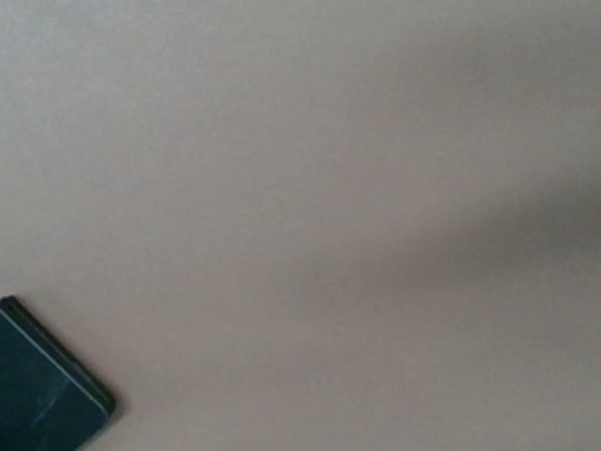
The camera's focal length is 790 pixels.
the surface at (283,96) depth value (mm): 352
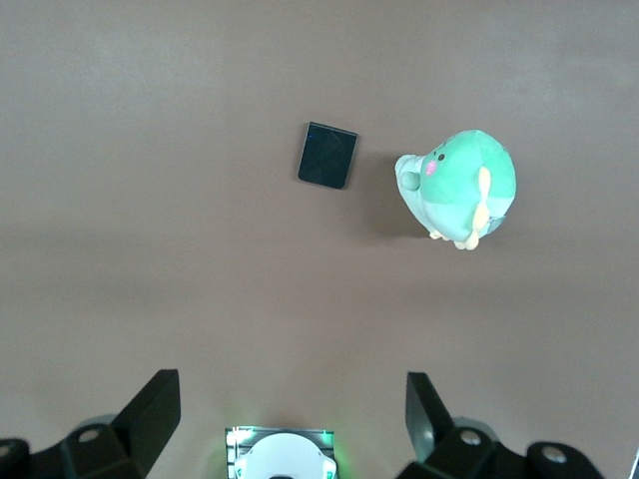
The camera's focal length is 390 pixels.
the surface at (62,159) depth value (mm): 570
